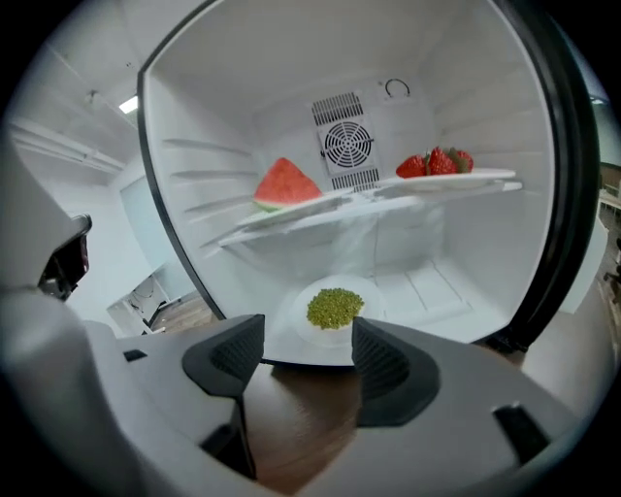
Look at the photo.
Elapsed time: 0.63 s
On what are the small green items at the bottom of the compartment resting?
On a white plate.
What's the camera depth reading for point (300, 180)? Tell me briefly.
Close to 17.1 cm.
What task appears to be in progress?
Reaching into a refrigerator containing food.
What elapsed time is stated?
The stated elapsed time is 0.63 s.
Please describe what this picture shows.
A robotic gripper is positioned before an open, white-lined refrigerator that holds a watermelon slice, some strawberries and a plate of small green items.
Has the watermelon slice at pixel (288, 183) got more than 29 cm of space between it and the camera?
No.
